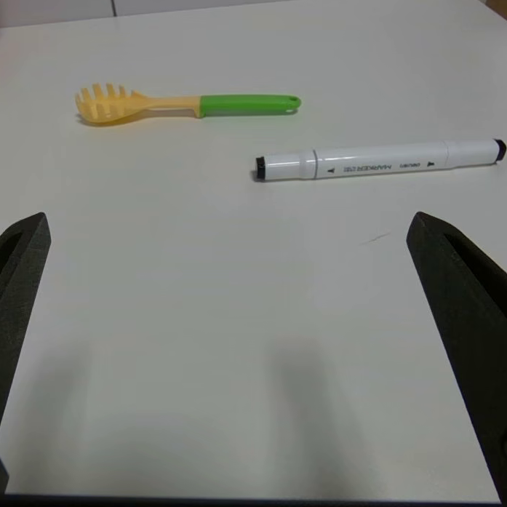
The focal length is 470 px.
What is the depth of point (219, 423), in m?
0.19
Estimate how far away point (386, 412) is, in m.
0.19
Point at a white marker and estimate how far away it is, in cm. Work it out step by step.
Pixel: (313, 164)
Edge pixels: (257, 168), (505, 151)
Span in pixels = √((505 − 257)² + (168 − 151)²) = 249 px
Actual span ≈ 15.4 cm
Distance from the camera = focal length × actual span ÷ span in pixels = 470 × 15.4 ÷ 249 = 29.1 cm
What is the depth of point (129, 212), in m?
0.30
